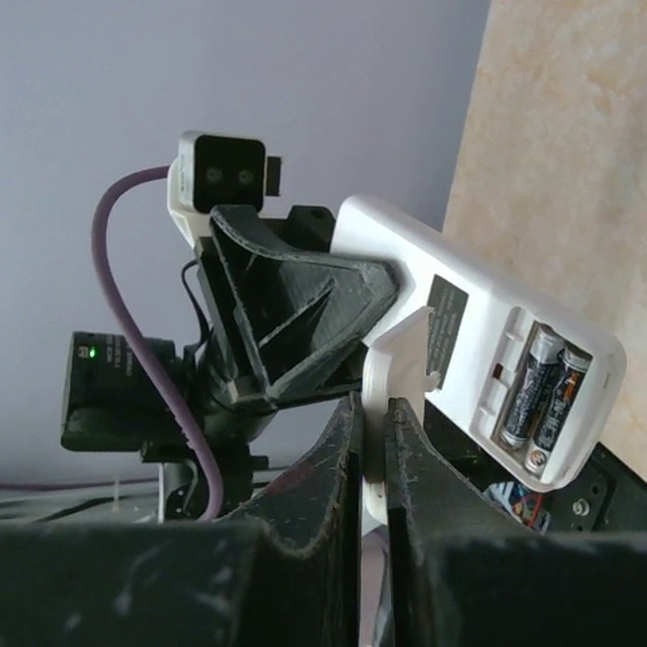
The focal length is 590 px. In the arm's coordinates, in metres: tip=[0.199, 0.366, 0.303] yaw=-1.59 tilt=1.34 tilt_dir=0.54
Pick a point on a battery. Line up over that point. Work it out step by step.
Battery: pixel (577, 360)
Where the gripper would land: (541, 405)
Error right in the picture ≈ 0.013 m
Error up in the picture ≈ 0.012 m
Picture right, in the arm's axes = (cos(yaw), sin(yaw)) = (cos(-1.59), sin(-1.59)) = (-0.019, -1.000)
Picture up, in the arm's axes = (-sin(yaw), cos(yaw)) = (1.000, -0.019)
Move = error right * picture right + error up * picture up = 0.013 * (-0.019, -1.000) + 0.012 * (1.000, -0.019) = (0.012, -0.013) m
Target = tip + move = (0.199, 0.366) + (0.012, -0.013) = (0.211, 0.353) m
Length of the move = sqrt(0.012^2 + (-0.013)^2) = 0.018 m
Already lined up (within 0.02 m)? 0.018 < 0.02, so yes
